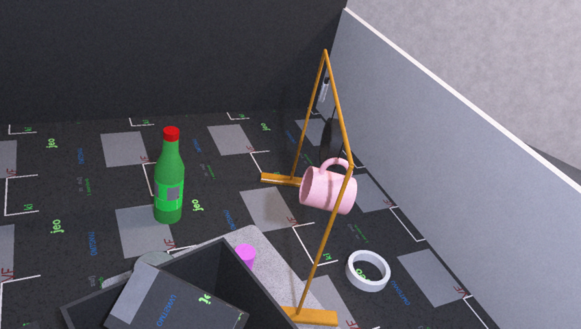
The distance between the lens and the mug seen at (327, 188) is 70.3 cm.
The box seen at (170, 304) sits 58.1 cm from the camera.
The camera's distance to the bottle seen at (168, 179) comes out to 88.3 cm.
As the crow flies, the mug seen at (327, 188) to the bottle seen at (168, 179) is 35.5 cm.
